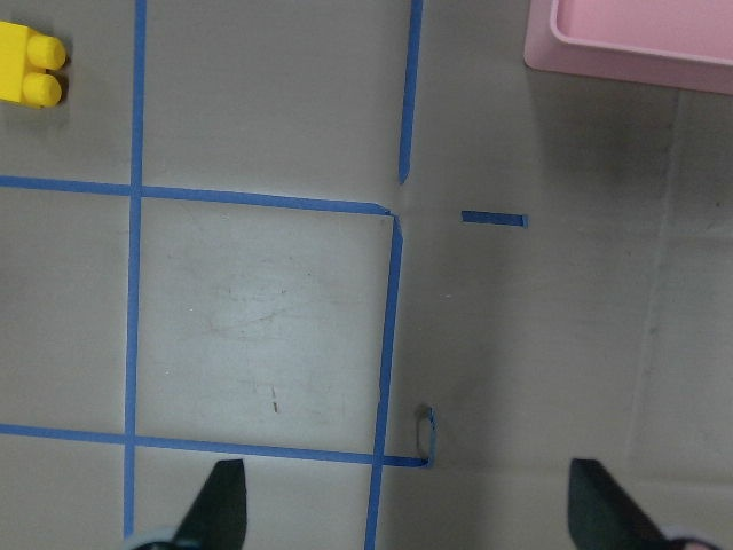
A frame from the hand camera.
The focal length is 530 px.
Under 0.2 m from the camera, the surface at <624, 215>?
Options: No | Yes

No

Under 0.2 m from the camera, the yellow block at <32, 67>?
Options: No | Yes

No

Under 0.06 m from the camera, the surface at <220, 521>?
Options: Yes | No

No

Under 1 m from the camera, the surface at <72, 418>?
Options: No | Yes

Yes

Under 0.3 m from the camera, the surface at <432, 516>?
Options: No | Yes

No

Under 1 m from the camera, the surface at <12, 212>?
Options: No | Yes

Yes

